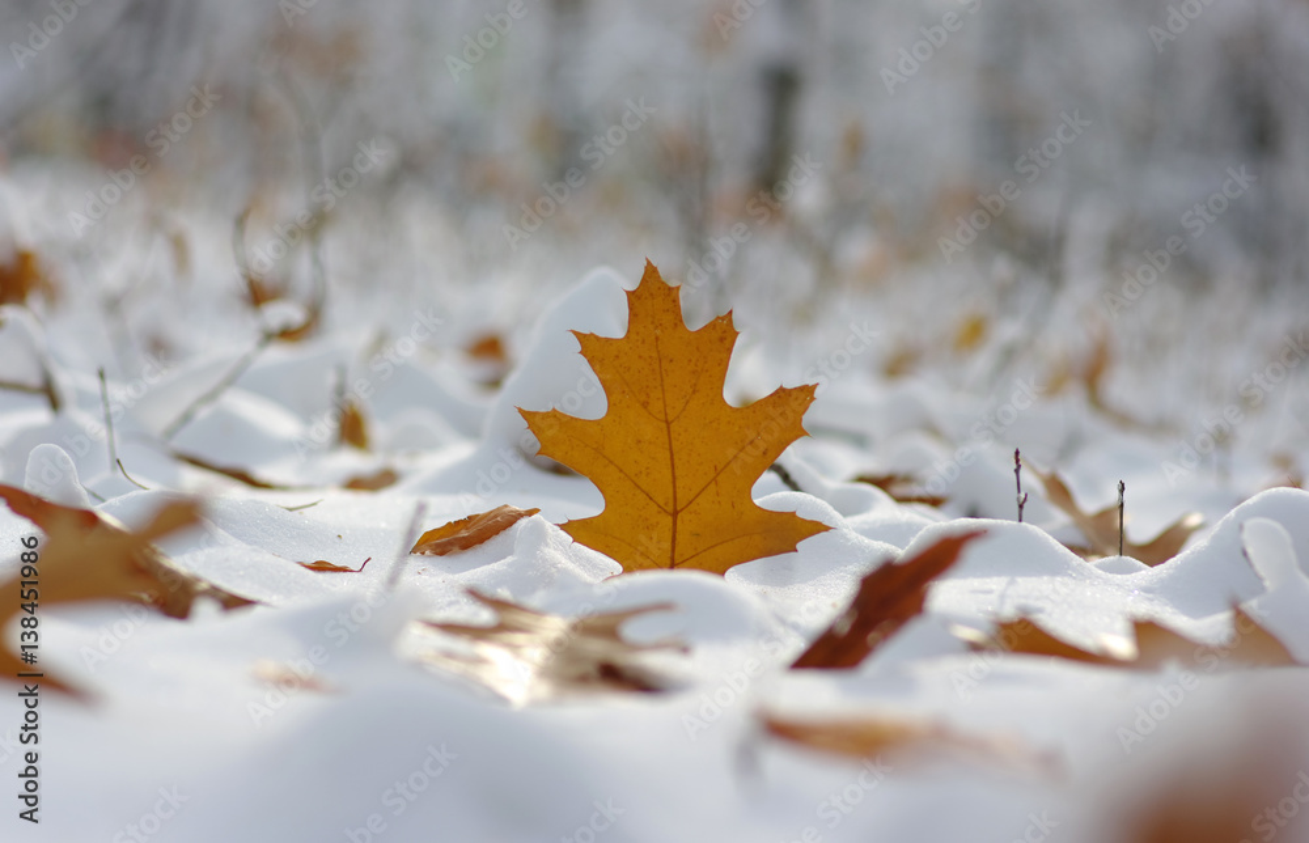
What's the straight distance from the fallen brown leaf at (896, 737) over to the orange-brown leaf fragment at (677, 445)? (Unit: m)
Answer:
Approximately 0.173 meters
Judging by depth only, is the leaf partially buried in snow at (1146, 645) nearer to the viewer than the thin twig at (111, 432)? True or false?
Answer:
True
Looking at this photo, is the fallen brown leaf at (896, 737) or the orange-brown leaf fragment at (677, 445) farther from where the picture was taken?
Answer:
The orange-brown leaf fragment
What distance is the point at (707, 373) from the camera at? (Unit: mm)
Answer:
Approximately 426 millimeters
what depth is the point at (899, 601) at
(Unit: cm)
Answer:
Approximately 32.6 centimeters
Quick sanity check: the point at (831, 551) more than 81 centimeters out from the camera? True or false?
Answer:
False
